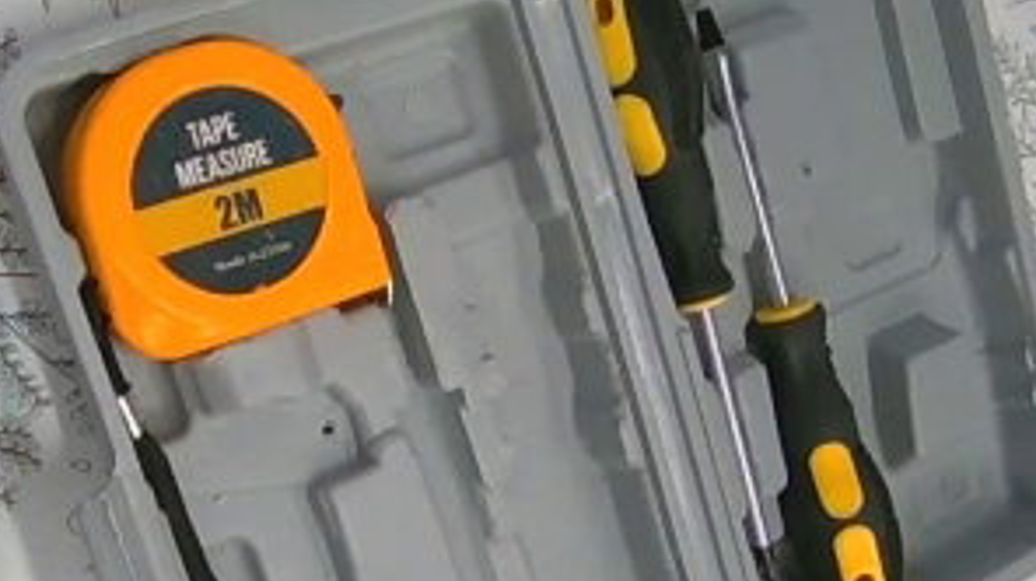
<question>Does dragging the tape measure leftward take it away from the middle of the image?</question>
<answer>yes</answer>
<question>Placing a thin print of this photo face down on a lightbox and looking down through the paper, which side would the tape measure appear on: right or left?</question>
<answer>right</answer>
